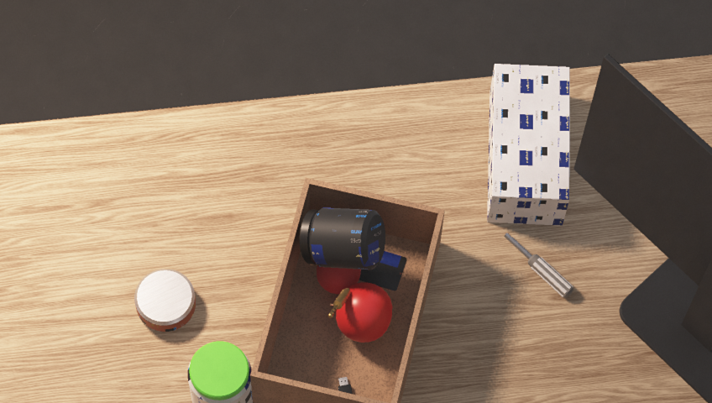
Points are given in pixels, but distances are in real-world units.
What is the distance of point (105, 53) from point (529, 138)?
3.936ft

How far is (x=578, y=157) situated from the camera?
2907mm

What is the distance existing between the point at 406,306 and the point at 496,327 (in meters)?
0.13

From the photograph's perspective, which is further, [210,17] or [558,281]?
[210,17]

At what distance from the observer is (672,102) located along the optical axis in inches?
122.13

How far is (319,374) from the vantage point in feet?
9.59

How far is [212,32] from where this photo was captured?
3933mm

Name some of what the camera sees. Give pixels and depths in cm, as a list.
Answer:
- jar (220, 374): 280.1 cm
- can (164, 300): 292.9 cm

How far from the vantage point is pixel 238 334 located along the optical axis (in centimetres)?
294.7

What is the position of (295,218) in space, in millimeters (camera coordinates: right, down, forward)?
(-84, 24, 2889)

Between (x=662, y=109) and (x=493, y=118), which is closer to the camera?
(x=662, y=109)

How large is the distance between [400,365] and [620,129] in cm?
43.1

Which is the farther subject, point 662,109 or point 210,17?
point 210,17

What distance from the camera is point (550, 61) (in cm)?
391.8

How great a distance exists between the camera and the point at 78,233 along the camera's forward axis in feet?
9.86

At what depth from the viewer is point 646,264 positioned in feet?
9.84

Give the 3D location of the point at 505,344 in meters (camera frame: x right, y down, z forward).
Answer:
(0.211, 0.202, 2.947)

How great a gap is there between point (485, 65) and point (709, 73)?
0.84 meters
